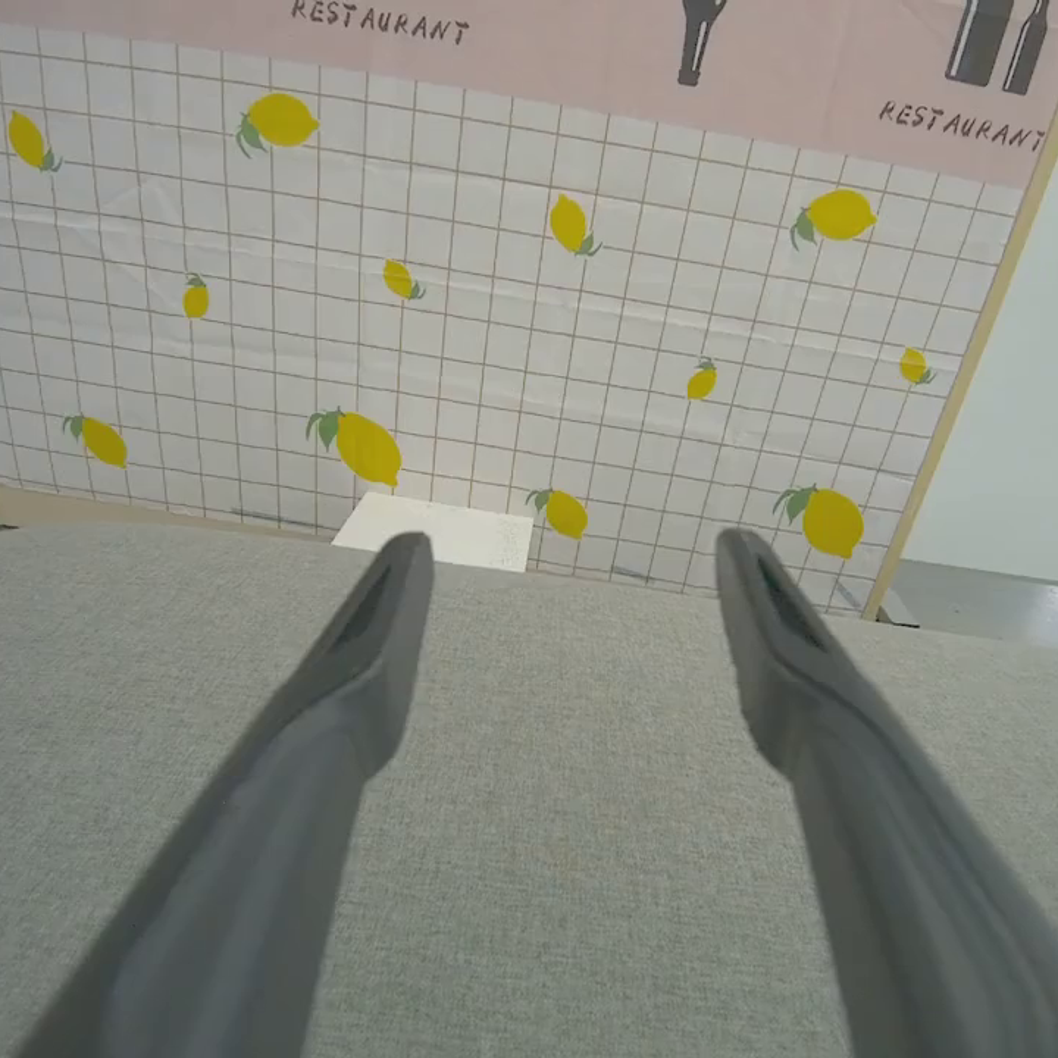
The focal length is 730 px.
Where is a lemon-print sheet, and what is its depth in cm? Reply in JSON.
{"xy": [315, 284], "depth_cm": 80.2}
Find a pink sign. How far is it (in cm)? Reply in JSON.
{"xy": [916, 83], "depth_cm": 68.6}
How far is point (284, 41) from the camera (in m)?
0.700
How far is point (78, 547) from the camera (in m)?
0.379
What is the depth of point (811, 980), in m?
0.203
